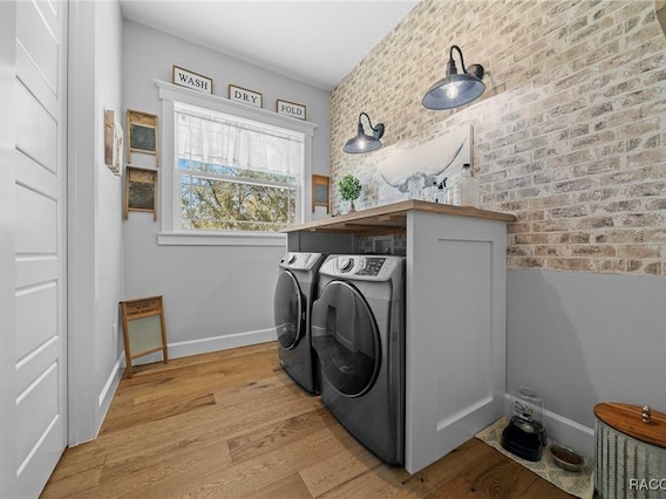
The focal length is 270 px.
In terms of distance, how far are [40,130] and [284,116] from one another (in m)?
2.22

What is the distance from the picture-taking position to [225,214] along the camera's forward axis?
281 centimetres

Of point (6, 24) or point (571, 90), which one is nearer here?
point (6, 24)

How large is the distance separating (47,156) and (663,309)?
2534 mm

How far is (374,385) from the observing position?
1.22 meters

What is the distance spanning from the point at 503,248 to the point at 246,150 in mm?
2517

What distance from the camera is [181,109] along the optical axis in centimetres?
257

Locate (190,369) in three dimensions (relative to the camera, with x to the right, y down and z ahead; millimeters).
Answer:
(-1126, 956, 2217)

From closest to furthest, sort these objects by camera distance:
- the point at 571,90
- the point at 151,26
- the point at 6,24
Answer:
the point at 6,24
the point at 571,90
the point at 151,26

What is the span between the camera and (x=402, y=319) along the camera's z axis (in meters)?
1.14

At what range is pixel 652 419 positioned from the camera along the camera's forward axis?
971mm

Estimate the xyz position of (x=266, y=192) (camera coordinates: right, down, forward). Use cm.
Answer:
(-72, -62, 303)

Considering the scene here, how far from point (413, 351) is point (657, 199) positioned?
1.15 m

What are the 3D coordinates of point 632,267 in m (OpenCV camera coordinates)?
(1.26, 0.08, 1.11)

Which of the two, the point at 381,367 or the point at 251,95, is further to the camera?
the point at 251,95

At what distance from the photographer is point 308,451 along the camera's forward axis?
1283 millimetres

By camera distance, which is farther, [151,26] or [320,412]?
[151,26]

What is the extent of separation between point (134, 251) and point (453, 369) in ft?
8.30

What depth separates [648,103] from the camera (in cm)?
107

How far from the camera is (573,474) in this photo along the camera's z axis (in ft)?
3.66

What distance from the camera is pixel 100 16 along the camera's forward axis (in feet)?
5.23

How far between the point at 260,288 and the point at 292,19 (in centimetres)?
245

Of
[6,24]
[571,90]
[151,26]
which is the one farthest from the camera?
[151,26]
